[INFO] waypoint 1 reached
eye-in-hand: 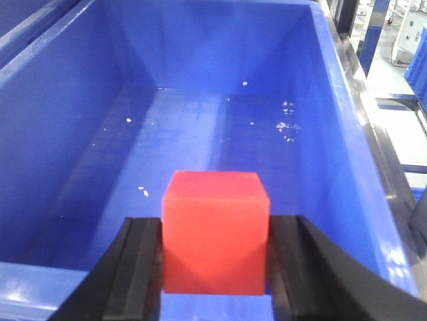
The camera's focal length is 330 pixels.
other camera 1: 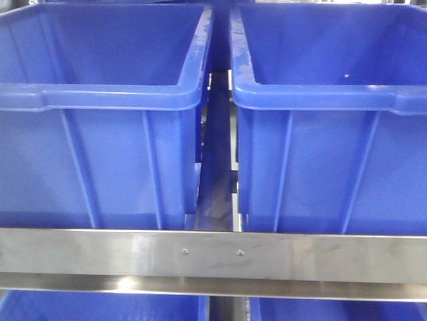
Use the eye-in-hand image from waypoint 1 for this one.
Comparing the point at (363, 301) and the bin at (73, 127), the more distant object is the bin at (73, 127).
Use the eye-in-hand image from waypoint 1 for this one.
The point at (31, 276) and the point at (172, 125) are 14.4in apart.
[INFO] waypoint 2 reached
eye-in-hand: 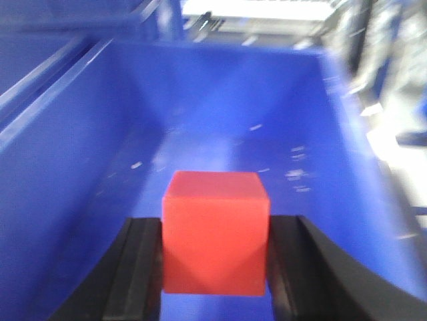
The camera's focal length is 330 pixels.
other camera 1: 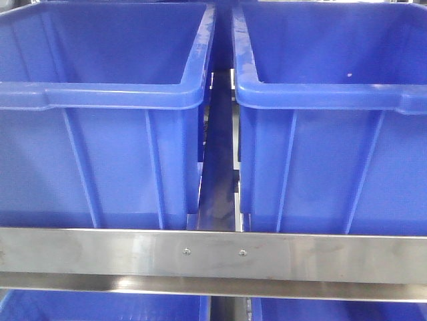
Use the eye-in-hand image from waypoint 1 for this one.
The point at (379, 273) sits 7.6in from the camera.
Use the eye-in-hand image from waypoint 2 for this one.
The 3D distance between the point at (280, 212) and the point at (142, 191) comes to 7.8in.
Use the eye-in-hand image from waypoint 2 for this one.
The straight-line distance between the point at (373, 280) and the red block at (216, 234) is 1.9in.
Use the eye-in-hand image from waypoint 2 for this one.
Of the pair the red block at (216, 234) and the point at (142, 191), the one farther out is the point at (142, 191).
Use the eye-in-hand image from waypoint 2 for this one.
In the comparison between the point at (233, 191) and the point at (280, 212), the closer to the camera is the point at (233, 191).
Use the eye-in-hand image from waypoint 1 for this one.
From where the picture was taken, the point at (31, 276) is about 7.4in away.
